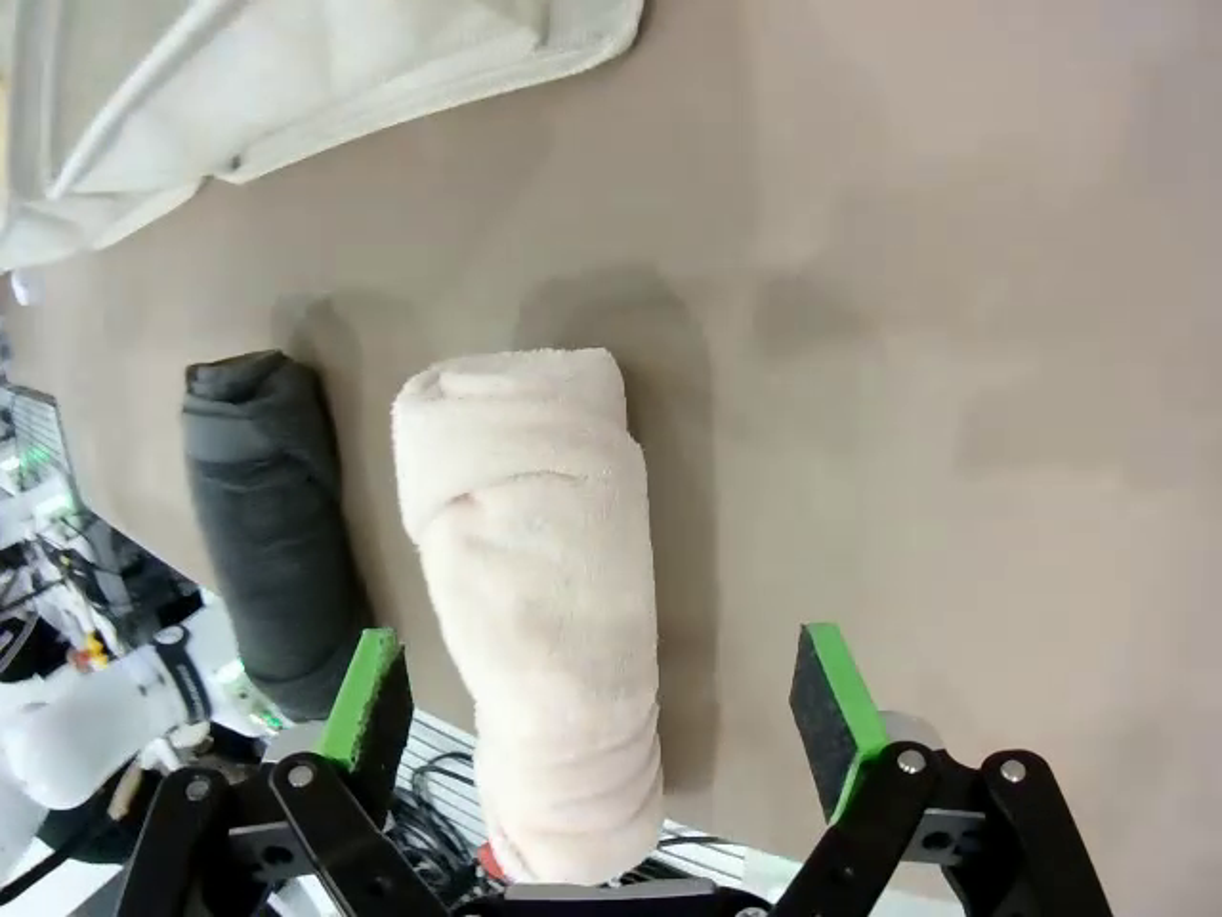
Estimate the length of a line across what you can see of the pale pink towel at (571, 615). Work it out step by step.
True size ≈ 7.2 cm
Edge pixels: (442, 630), (656, 606)
Size in the image = √((656 − 442)² + (630 − 606)²) = 215 px
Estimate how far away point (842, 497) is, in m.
0.212
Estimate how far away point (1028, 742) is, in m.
0.199
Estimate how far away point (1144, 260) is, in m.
0.141
